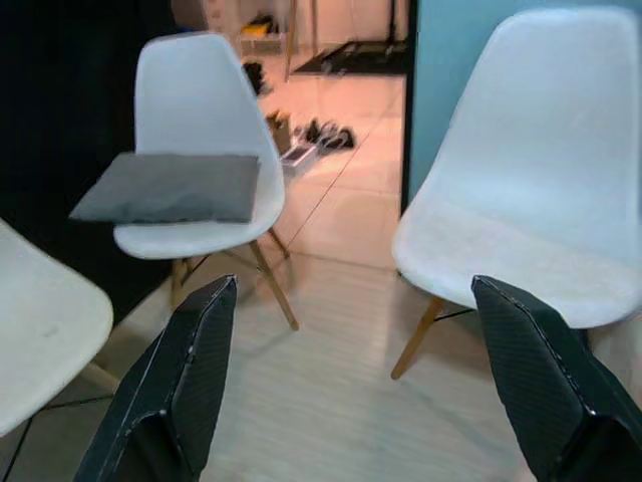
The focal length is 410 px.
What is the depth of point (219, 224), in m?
0.927
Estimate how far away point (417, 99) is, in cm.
97.4
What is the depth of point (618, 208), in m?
0.788
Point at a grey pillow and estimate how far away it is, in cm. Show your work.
Location: (143, 188)
Opposite edges: (92, 187), (254, 190)
Span in pixels = √((254 − 92)² + (190 − 187)²) = 162 px
Physical span ≈ 37.0 cm
Distance from the camera = focal length × physical span ÷ span in pixels = 410 × 37.0 ÷ 162 = 93.6 cm
